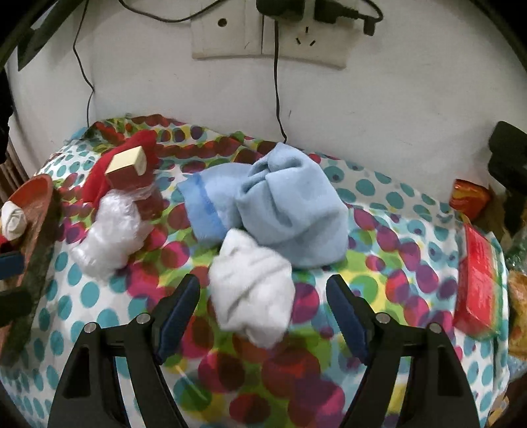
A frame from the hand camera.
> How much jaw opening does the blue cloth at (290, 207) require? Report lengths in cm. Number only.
5.6
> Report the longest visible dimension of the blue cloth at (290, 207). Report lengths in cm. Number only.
8.2
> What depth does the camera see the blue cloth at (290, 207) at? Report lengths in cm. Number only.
10.0
